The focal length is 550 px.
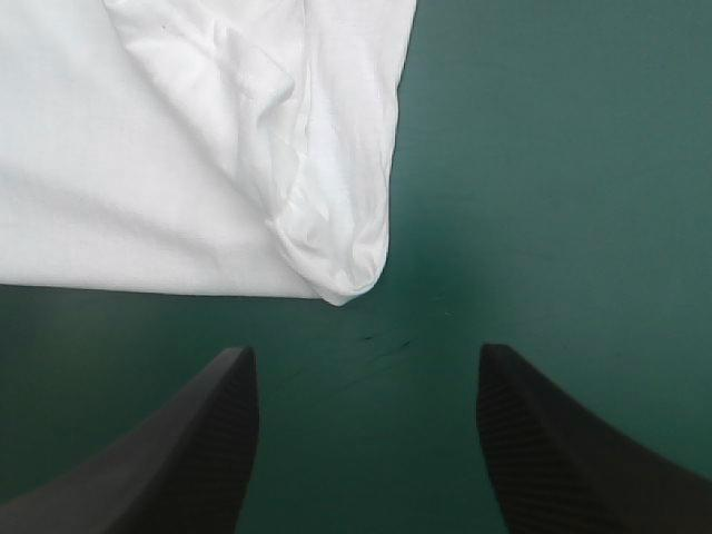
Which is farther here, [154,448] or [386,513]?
[386,513]

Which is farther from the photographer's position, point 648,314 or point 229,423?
point 648,314

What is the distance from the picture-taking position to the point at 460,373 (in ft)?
0.91

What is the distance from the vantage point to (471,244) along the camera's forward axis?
27.4cm

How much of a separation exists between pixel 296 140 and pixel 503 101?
104 millimetres

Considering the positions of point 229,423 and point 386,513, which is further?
point 386,513

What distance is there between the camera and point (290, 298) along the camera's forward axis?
284 millimetres

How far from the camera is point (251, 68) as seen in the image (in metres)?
0.28

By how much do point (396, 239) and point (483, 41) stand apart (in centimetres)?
10.6

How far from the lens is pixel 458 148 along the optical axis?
27.4 centimetres

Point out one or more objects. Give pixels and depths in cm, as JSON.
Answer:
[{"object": "T-shirt", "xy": [168, 146], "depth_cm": 28.5}]

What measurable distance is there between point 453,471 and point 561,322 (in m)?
0.09

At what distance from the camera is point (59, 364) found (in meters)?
0.30

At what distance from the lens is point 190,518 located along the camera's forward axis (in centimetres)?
8.2

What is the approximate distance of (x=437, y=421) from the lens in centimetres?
27.9

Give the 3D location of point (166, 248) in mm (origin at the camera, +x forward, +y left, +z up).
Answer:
(286, 98, -4)

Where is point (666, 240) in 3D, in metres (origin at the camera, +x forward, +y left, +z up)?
(0.264, -0.149, 0.000)

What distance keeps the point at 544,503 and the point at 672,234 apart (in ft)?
0.73
